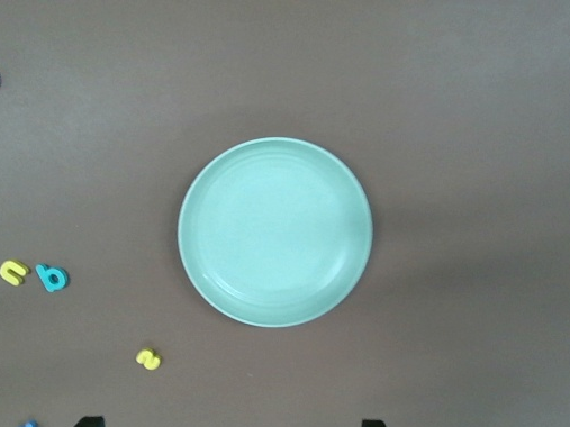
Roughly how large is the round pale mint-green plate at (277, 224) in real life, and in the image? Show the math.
Real size ≈ 19.9 cm
Opposite edges: (178, 232), (371, 232)
Size in the image = 371 - 178 = 193 px
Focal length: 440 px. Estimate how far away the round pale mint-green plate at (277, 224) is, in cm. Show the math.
Depth = focal length * real size / size in the image = 440 * 19.9 / 193 = 45.4 cm
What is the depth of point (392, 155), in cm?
45.4
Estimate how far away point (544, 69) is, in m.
0.435
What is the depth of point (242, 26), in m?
0.416
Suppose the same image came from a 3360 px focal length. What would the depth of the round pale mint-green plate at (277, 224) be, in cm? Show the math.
Depth = focal length * real size / size in the image = 3360 * 19.9 / 193 = 346.4 cm
